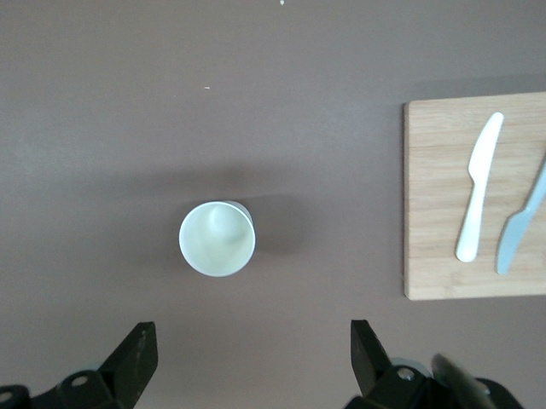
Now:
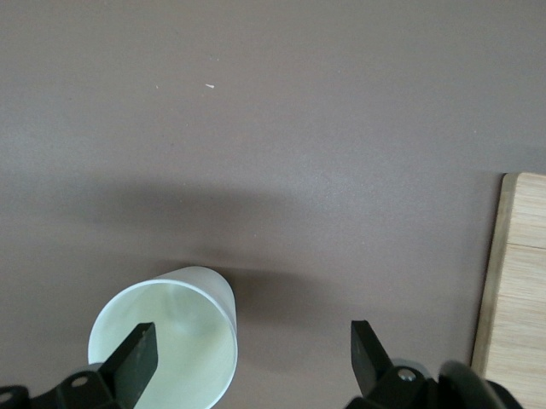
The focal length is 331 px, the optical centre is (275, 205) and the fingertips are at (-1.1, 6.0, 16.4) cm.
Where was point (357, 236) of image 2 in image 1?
[318, 163]
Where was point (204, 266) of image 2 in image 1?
[229, 199]
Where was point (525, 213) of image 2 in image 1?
[418, 126]
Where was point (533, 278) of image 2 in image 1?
[429, 166]
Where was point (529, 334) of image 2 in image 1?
[432, 200]
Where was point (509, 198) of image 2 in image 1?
[407, 118]
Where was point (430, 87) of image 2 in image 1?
[347, 56]
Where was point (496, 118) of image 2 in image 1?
[393, 67]
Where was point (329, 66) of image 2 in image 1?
[279, 57]
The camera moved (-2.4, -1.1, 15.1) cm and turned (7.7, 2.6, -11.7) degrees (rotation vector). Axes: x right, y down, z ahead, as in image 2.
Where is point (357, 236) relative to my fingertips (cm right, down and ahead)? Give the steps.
Same point in image 1: (318, 163)
Lens distortion: small
With the camera's turn undone = (318, 163) rotated by (-7.7, -2.6, 11.7) degrees = (306, 215)
Parallax in x = 306 - 357 = -51 px
Pixels from centre = 306 - 275 = 31 px
Depth = (focal length * move right - pixels from centre * move ahead) / parallax = (331 * (-2.4) - 31 * 15.1) / (-51) = (-794.4 - 468.1) / (-51) = -1262.5 / (-51) = 24.8 cm
Right of the camera = (x - centre x) * depth / focal length = (357 - 275) * 24.8 / 331 = 6.1 cm
Down from the camera = (y - centre y) * depth / focal length = (236 - 205) * 24.8 / 331 = 2.3 cm
Offset = (right, down, depth) - fingertips = (6.1, 2.3, 24.8) - (-1.1, 6.0, 16.4) = (7.2, -3.7, 8.4) cm
Would the fingertips close on that exact spot? no
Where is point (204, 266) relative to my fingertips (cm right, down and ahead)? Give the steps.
Same point in image 1: (229, 199)
Lens distortion: small
With the camera's turn undone = (229, 199) rotated by (-7.7, -2.6, 11.7) degrees = (211, 233)
Parallax in y = 233 - 266 = -33 px
Pixels from centre = 233 - 205 = 28 px
Depth = (focal length * move down - pixels from centre * move ahead) / parallax = (331 * (-1.1) - 28 * 15.1) / (-33) = (-364.1 - 422.8) / (-33) = -786.9 / (-33) = 23.8 cm
Right of the camera = (x - centre x) * depth / focal length = (204 - 275) * 23.8 / 331 = -5.1 cm
Down from the camera = (y - centre y) * depth / focal length = (266 - 205) * 23.8 / 331 = 4.4 cm
Offset = (right, down, depth) - fingertips = (-5.1, 4.4, 23.8) - (-1.1, 6.0, 16.4) = (-4.0, -1.6, 7.4) cm
Would the fingertips close on that exact spot? no
